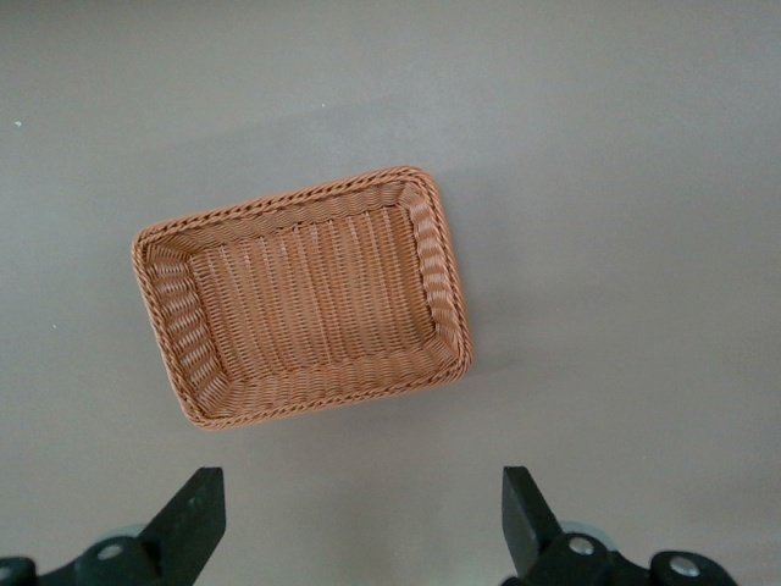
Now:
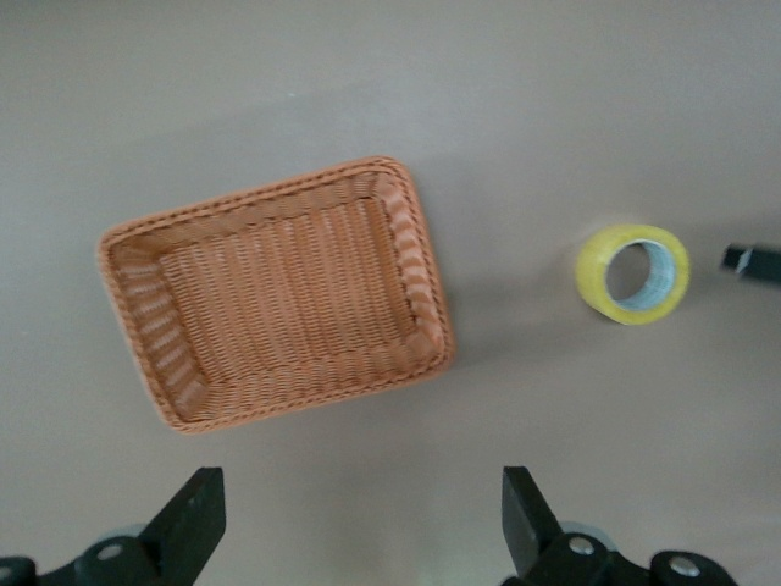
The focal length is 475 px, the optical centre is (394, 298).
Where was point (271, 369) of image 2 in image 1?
[291, 370]
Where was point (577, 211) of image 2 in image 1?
[598, 226]
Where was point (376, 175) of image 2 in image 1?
[403, 184]
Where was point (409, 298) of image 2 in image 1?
[430, 304]
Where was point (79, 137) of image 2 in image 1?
[119, 139]
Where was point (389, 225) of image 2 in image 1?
[413, 233]
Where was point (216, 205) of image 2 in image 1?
[247, 208]
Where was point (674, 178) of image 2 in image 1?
[694, 196]
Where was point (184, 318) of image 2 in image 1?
[210, 316]
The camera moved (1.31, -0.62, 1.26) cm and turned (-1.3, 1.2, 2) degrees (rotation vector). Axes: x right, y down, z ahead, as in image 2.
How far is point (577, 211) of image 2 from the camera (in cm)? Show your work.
In image 1: (598, 226)
Lens distortion: small
With the camera's turn undone = (598, 226) rotated by (1.3, -1.2, -2) degrees = (584, 209)
Disparity in x = 584 - 577 = 7 px, too small to triangulate
Depth ≈ 54.9 cm
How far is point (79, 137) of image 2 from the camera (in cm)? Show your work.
In image 1: (119, 139)
Lens distortion: small
With the camera's turn undone = (119, 139) rotated by (1.3, -1.2, -2) degrees = (98, 135)
Disparity in x = 98 - 79 = 19 px
Pixels from centre = 98 - 394 = -296 px
Depth = (focal length · move right - pixels from centre · move ahead) / disparity = (475 · 1.31 - (-296) · 1.26) / 19 = (622.25 - (-372.96)) / 19 = 995.21 / 19 = 52.4 cm
